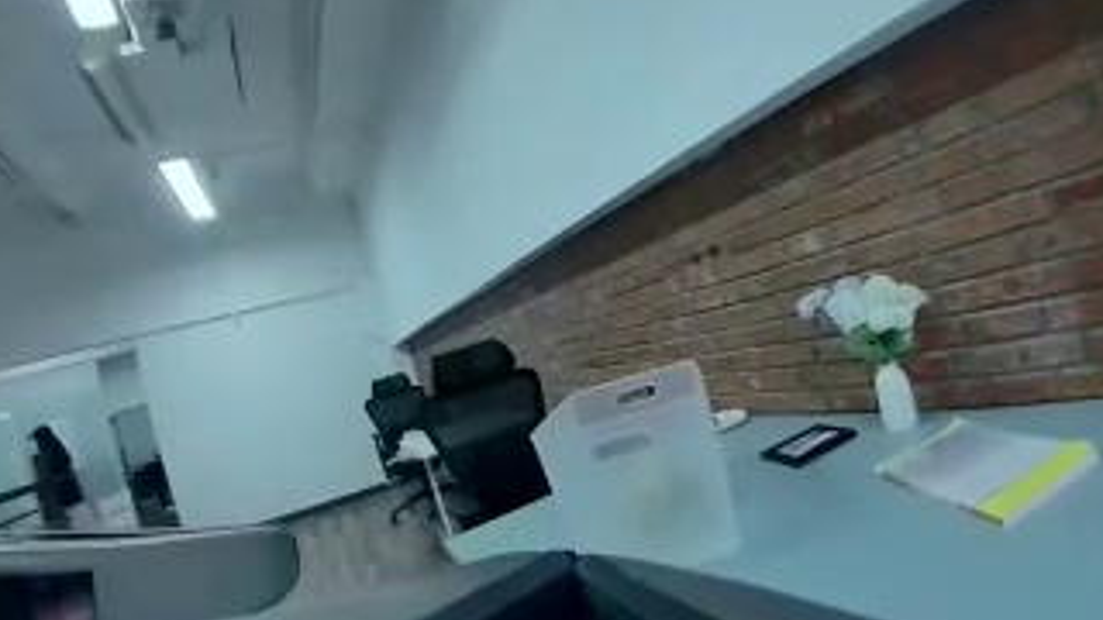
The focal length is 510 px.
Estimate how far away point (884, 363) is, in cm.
84.9
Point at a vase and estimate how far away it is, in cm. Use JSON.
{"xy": [894, 394], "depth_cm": 84.7}
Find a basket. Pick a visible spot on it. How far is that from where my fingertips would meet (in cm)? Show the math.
Where the fingertips would meet: pixel (558, 529), depth ≈ 10.7 cm
Basket: pixel (639, 463), depth ≈ 64.8 cm
Forward = object depth - fingertip depth = 64.8 - 10.7 = 54.1 cm
Right of the fingertips ≈ 7.1 cm
Down from the fingertips ≈ 17.6 cm
Total distance = √(forward² + right² + down²) = √(54.1² + 7.1² + 17.6²) = 57.3 cm
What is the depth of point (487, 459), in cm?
185.4
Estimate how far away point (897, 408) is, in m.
0.84
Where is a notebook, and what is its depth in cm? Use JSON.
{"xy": [990, 470], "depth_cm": 55.5}
